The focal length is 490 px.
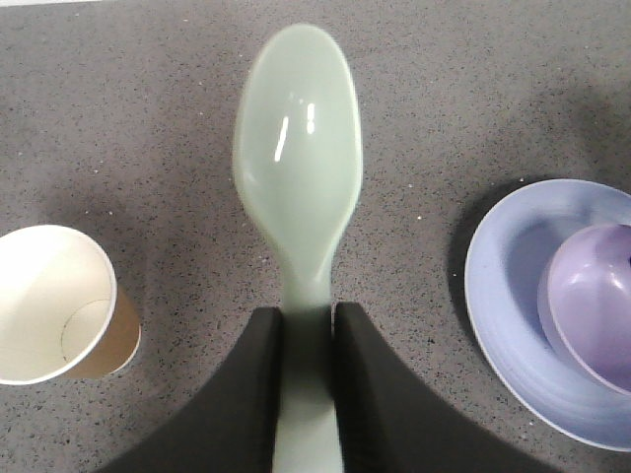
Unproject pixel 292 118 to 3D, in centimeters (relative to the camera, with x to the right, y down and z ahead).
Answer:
(-0.3, -2.5, 12.0)

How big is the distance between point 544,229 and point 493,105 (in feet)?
0.474

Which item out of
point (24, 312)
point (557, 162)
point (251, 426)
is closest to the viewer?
point (251, 426)

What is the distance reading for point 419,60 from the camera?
1.727ft

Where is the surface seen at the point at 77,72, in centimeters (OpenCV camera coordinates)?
(-23.0, -14.7, 49.1)

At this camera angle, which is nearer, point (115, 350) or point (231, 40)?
point (115, 350)

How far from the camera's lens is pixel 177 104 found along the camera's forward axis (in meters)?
0.484

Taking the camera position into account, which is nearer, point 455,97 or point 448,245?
point 448,245

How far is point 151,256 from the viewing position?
0.421 meters

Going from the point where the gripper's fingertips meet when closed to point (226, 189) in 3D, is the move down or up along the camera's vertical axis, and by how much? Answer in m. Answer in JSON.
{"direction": "up", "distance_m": 0.057}

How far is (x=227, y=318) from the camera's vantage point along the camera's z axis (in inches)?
15.89

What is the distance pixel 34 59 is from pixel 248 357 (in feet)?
1.695

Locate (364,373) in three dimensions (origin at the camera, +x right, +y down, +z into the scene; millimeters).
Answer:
(10, 27, 85)

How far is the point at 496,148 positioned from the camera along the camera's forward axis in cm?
48.7

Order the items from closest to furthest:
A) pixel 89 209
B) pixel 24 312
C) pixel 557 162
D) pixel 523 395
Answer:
1. pixel 24 312
2. pixel 523 395
3. pixel 89 209
4. pixel 557 162

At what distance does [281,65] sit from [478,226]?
1.107ft

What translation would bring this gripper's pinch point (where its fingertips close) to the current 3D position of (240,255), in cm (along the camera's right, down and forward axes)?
(-5.8, 0.3, 30.5)

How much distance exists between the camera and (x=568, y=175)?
0.480 metres

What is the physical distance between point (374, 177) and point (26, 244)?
0.294 m

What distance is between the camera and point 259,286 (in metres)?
0.416

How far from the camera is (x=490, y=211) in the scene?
1.399 feet

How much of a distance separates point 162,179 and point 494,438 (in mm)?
420

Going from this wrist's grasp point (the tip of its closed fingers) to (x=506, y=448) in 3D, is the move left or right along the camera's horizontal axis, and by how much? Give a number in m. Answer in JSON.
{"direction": "right", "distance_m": 0.025}

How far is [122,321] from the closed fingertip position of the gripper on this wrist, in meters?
0.230

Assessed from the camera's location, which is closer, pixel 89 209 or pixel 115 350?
pixel 115 350

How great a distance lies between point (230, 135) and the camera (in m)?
0.471

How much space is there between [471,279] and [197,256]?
231 mm
